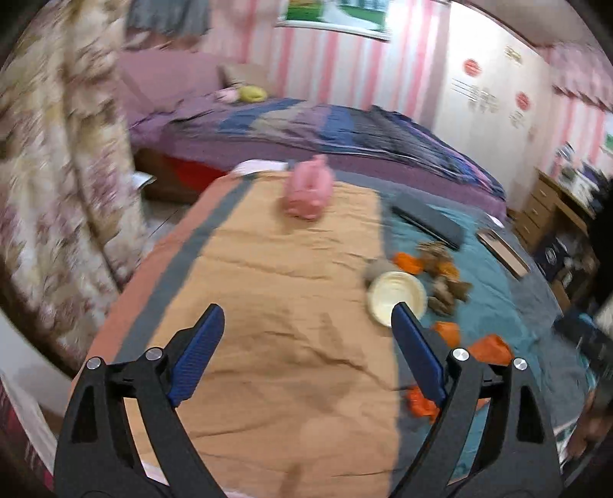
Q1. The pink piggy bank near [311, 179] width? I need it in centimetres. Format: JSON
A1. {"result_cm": 6.8}

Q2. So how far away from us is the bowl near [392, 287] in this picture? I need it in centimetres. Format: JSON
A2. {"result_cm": 24.0}

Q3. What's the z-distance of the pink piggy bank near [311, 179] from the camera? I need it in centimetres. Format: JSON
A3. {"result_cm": 32.1}

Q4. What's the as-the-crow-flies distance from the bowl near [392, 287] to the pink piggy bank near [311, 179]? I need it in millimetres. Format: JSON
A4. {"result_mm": 181}

